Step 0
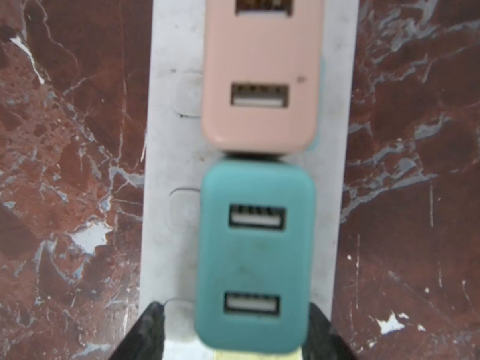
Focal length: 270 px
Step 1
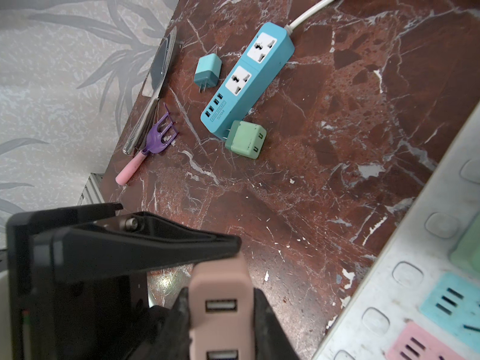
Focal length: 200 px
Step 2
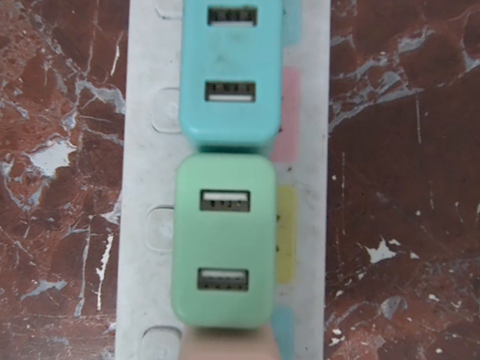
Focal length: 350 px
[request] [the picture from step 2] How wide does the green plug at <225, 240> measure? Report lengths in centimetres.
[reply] About 2.5 centimeters across.
